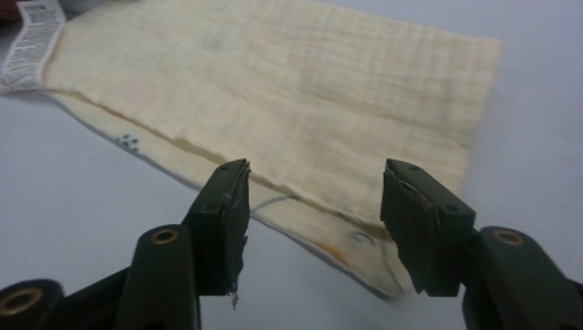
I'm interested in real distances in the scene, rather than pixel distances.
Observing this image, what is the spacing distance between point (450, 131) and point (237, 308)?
0.138m

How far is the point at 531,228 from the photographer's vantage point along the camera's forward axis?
130 mm

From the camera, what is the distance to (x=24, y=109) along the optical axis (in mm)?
203

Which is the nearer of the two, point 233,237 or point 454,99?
point 233,237

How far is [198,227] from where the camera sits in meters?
0.070

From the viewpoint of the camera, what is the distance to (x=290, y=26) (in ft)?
0.716

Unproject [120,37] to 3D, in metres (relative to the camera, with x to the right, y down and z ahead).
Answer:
(-0.134, -0.100, 0.233)

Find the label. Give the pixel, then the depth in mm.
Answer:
[32,43], 239 mm

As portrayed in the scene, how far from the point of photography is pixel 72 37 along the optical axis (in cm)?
23.9

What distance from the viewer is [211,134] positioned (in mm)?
176

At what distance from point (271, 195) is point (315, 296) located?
52 millimetres

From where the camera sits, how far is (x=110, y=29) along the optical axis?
0.788ft

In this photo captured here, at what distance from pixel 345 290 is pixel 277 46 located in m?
0.163

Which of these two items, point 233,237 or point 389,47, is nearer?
point 233,237

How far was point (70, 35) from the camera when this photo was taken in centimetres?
24.1

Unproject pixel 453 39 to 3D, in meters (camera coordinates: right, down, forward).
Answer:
(0.106, -0.082, 0.194)

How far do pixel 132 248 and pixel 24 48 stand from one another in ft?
0.687

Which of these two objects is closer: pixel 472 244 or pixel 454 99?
pixel 472 244
